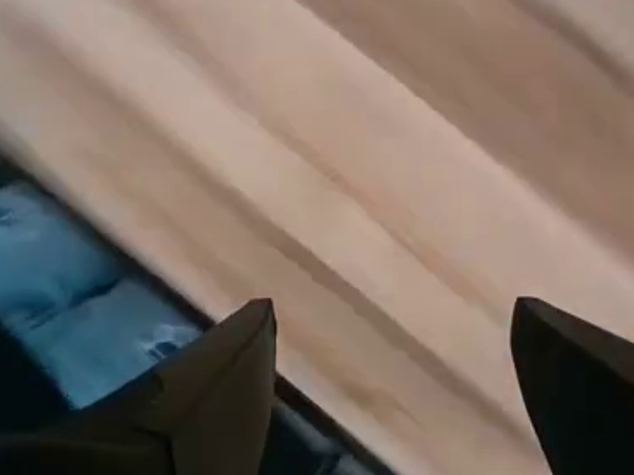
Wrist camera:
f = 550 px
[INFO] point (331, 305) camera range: 0.248 meters.
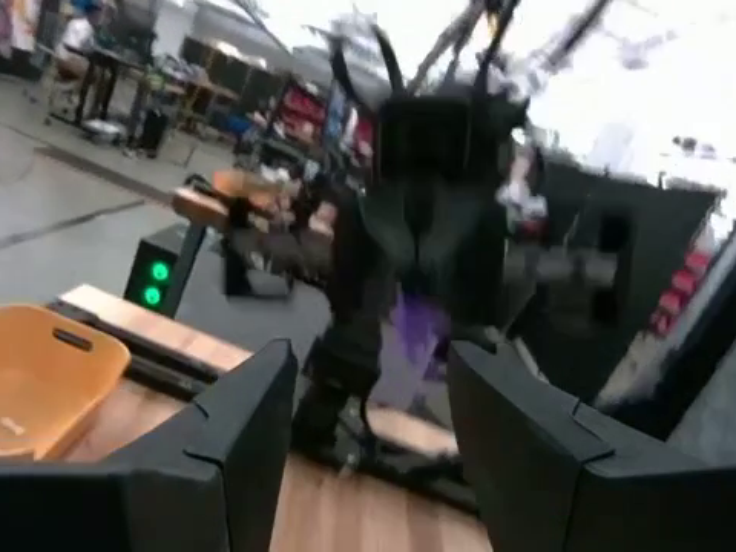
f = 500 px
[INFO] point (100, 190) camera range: 3.819 meters.
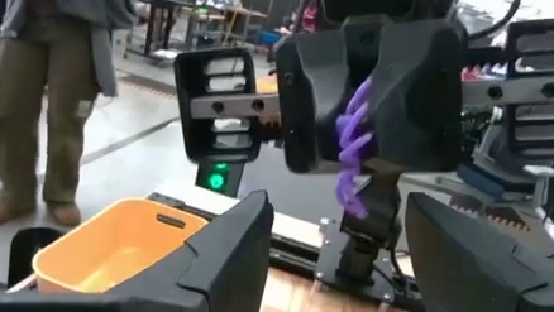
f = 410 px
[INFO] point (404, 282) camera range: 0.660 meters.
